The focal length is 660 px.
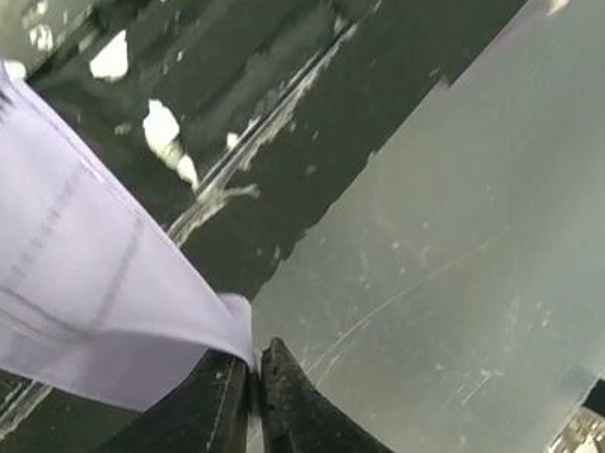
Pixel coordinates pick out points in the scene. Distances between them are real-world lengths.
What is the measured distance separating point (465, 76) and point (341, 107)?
77 mm

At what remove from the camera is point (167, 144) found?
228mm

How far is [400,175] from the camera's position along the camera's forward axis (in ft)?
1.021

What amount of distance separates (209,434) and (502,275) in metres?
0.345

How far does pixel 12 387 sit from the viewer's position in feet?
0.724

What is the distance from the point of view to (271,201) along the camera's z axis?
0.265m

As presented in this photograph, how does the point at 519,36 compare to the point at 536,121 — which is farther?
the point at 536,121

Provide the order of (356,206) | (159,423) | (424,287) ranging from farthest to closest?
(424,287)
(356,206)
(159,423)

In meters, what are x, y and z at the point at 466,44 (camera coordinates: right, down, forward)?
(0.074, -0.083, 0.308)

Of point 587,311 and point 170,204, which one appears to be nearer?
point 170,204

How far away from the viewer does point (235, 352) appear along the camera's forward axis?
133 mm

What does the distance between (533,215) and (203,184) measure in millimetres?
236

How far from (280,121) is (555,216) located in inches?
9.27

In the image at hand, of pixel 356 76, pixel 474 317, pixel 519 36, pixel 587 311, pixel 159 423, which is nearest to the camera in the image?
pixel 159 423

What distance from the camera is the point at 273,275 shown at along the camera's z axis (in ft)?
0.920

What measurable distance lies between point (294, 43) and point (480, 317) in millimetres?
229

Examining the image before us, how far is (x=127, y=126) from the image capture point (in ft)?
0.713

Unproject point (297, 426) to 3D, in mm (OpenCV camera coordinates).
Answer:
(-1, 27, 88)

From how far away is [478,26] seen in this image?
31.0cm

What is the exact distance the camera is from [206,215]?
0.247m

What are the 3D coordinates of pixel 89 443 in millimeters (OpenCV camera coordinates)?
(-83, 85, 246)

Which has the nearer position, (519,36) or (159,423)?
(159,423)

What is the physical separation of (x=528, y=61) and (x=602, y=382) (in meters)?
0.347
